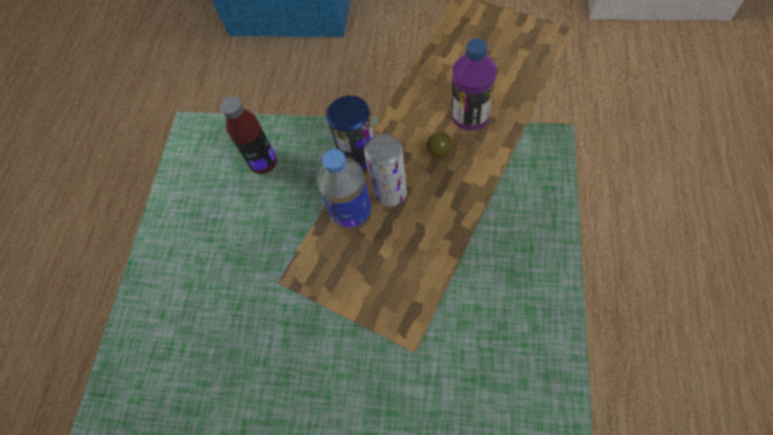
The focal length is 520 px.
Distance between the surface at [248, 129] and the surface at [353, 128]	0.162m
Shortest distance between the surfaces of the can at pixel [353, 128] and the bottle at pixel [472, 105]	0.139m
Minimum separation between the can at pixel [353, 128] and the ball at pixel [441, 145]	0.083m
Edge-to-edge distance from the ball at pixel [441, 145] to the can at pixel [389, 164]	0.063m
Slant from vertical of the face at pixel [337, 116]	89 degrees
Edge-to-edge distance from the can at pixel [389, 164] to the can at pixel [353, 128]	0.034m
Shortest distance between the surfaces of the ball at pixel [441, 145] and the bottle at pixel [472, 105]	0.037m
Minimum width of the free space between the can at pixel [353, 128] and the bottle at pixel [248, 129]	0.109m
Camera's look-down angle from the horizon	64 degrees
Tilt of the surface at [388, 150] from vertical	90 degrees
